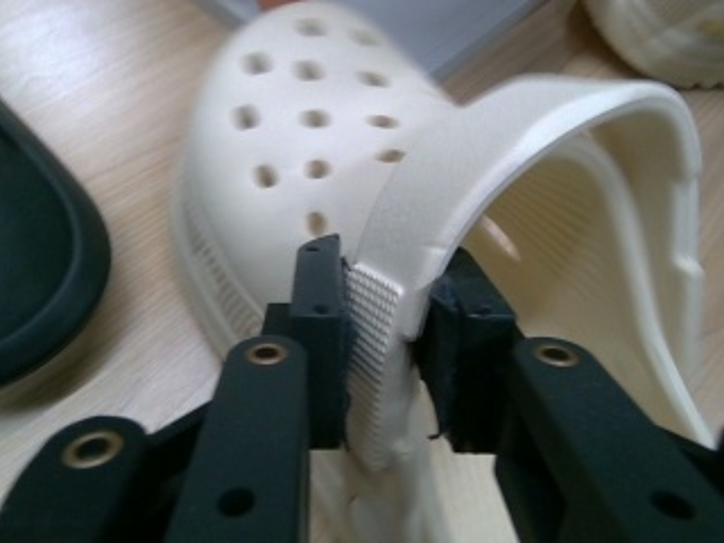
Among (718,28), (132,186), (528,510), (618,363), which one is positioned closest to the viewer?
(528,510)

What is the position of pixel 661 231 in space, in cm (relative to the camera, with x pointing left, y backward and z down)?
(-8.1, -13.7, -1.1)

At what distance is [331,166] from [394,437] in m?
0.07

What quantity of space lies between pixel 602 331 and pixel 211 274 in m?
0.13

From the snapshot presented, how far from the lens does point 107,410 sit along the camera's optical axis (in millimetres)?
157

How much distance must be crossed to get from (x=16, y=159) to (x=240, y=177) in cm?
9.0

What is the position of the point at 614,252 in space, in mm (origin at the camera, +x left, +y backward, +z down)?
(-73, -147, -6)

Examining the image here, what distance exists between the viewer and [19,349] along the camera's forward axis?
140 millimetres

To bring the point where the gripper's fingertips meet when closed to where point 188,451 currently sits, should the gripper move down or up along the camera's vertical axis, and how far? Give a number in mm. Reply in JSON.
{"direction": "down", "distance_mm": 23}

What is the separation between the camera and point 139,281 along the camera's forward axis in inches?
7.11

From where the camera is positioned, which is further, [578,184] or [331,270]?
[578,184]

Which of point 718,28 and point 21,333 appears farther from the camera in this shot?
point 718,28

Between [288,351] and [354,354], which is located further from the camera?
[354,354]

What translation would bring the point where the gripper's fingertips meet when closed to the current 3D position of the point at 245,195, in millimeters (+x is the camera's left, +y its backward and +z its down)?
(36, -26, -24)

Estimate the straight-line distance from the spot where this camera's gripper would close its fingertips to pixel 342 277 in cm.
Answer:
1.7

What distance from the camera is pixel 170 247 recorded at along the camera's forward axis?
0.19m

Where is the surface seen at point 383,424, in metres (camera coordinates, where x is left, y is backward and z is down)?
(-0.004, -0.094, 0.029)

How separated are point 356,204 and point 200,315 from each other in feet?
0.28

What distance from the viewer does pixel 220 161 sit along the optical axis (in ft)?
0.48

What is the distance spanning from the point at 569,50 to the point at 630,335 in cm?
21.5

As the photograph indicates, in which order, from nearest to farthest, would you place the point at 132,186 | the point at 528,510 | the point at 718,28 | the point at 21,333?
the point at 528,510, the point at 21,333, the point at 132,186, the point at 718,28

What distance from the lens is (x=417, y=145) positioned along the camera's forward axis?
0.320 feet

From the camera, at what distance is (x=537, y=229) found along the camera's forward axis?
6.70 inches

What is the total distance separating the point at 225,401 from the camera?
0.204ft

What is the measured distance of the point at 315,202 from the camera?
0.13 meters

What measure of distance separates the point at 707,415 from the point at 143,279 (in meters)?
0.22

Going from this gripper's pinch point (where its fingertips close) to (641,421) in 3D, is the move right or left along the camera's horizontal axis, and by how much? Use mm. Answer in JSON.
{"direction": "right", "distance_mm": 31}
